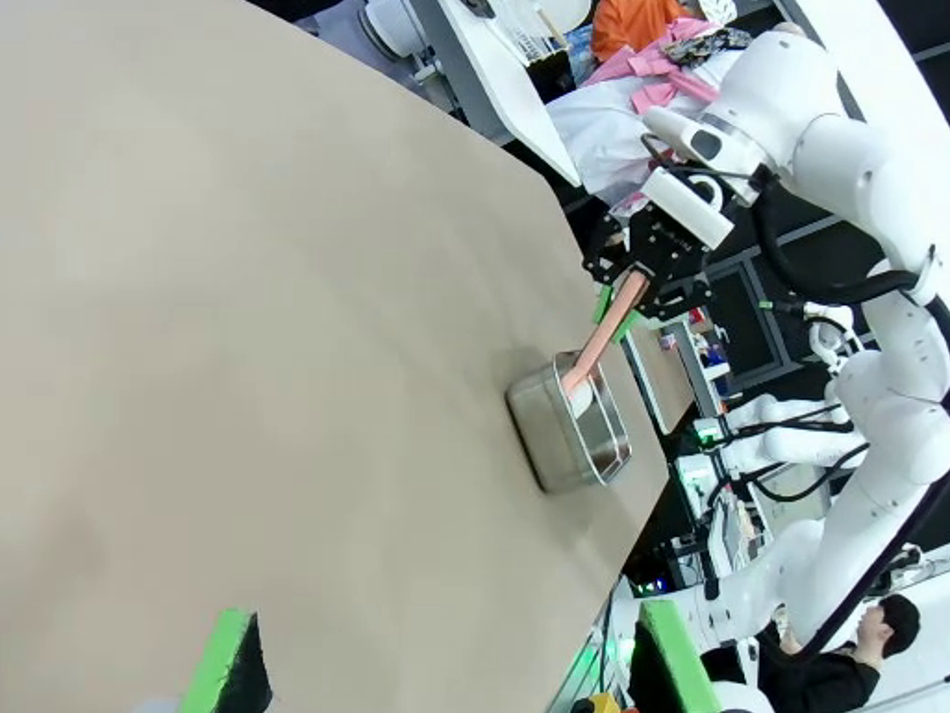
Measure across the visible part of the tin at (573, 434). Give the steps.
True size ≈ 11.2 cm
Edge pixels: (545, 362), (592, 483)
Apparent size = √((592 − 545)² + (483 − 362)²) = 130 px
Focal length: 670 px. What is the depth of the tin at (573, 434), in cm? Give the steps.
Depth = focal length × true size ÷ apparent size = 670 × 11.2 ÷ 130 = 57.7 cm
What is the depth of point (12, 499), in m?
0.197
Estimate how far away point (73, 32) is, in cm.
27.8
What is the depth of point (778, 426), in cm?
204.6
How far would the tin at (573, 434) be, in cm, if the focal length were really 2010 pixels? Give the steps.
Depth = focal length × true size ÷ apparent size = 2010 × 11.2 ÷ 130 = 173.2 cm
